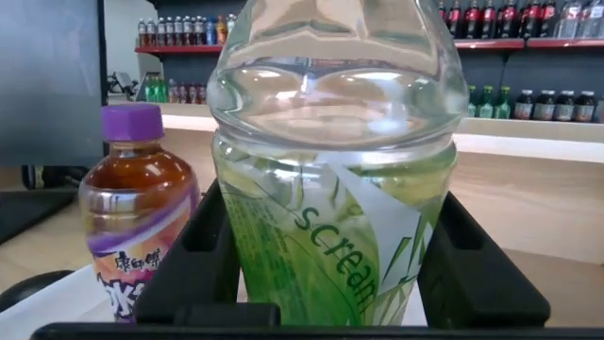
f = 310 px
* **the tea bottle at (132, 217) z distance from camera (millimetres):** 158
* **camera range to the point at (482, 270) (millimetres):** 75
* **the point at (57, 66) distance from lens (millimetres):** 428
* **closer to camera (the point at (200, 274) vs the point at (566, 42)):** point at (200, 274)
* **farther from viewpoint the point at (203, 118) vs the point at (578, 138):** point at (203, 118)
